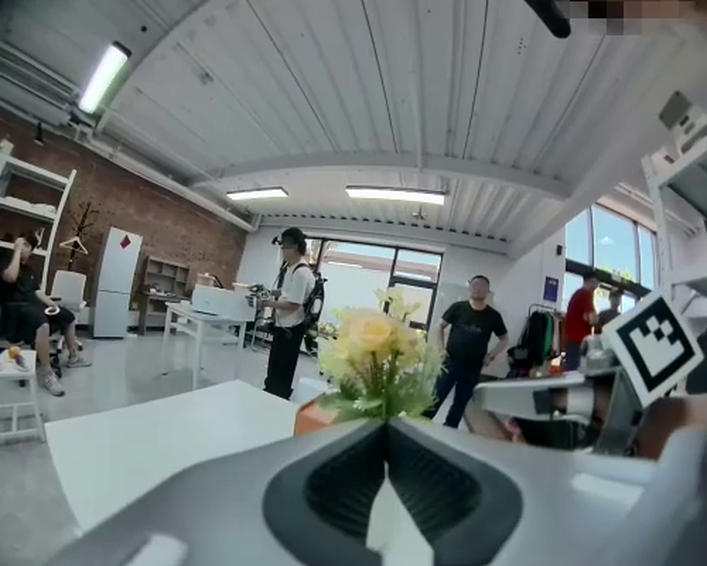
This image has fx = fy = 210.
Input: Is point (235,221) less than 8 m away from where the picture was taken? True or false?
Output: true
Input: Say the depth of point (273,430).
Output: 0.44 m
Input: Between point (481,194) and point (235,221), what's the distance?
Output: 4.59 m
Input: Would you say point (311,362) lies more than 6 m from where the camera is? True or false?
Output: false
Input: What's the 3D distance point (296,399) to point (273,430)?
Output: 1.94 m
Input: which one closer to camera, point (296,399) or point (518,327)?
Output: point (296,399)
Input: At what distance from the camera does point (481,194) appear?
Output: 2.41 m
